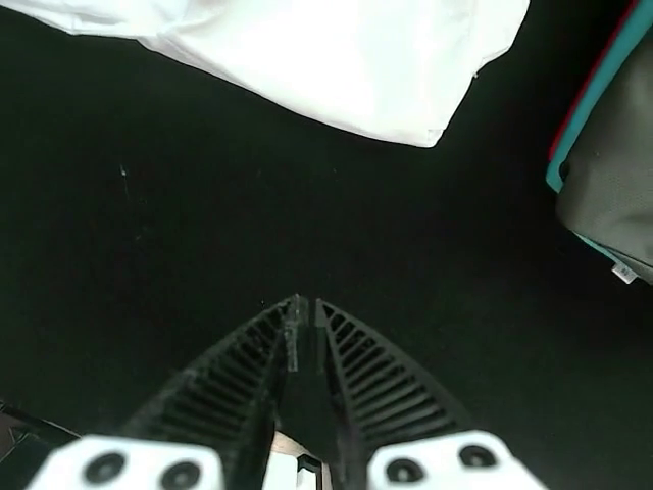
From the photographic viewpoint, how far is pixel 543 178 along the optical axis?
0.852ft

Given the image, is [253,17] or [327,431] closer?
[253,17]

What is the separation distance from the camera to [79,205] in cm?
25.5

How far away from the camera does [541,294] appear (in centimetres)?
27.2

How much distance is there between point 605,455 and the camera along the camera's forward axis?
292mm

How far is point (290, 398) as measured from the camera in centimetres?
27.8

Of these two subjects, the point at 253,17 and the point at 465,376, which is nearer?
the point at 253,17

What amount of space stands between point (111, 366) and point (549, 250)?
0.861 feet

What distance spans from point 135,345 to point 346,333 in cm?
19.5

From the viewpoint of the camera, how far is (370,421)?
0.09m

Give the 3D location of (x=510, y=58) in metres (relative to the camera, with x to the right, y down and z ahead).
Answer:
(0.101, -0.095, 0.247)

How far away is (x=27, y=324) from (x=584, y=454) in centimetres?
34.5

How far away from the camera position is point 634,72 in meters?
0.20

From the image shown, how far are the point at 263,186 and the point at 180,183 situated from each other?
4.6 centimetres

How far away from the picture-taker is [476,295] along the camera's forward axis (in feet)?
0.89

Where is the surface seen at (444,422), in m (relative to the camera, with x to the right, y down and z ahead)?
(0.023, 0.034, 0.086)

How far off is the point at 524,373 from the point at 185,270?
0.690ft

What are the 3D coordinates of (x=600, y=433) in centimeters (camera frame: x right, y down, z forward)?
(17.4, 12.2, 28.9)

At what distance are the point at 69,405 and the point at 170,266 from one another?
0.345 ft

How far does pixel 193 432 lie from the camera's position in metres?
0.08
